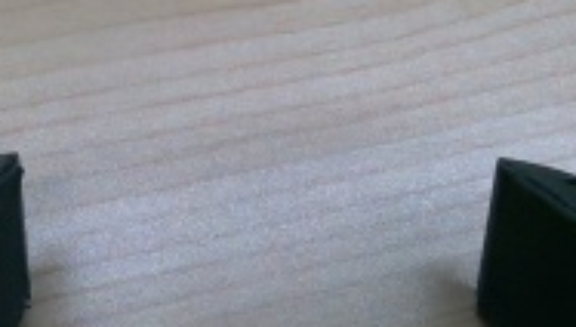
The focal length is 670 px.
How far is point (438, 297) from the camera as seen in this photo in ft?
0.41

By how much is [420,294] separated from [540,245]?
0.04 metres

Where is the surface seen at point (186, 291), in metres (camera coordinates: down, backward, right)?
(0.022, -0.116, -0.018)

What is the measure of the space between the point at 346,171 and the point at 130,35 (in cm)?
5.3

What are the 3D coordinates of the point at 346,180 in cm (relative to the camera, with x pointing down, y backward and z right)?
(0.3, -13.0, 1.0)

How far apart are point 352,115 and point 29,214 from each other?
0.216ft

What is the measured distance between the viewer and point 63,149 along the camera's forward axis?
0.12 meters

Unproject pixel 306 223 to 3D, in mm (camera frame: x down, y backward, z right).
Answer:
(11, -125, 3)

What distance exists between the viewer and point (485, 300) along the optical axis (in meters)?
0.12

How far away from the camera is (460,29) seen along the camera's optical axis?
0.15 metres

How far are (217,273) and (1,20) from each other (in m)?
0.07

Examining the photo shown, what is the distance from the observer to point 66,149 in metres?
0.12

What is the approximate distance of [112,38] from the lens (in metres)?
0.14

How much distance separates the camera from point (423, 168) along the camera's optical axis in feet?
0.44

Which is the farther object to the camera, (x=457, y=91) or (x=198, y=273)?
(x=457, y=91)

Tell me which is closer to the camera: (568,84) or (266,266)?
(266,266)

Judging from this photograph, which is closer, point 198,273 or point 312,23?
point 198,273

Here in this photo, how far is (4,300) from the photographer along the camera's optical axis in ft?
0.27

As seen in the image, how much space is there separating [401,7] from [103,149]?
0.07m

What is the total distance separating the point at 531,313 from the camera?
3.64 inches
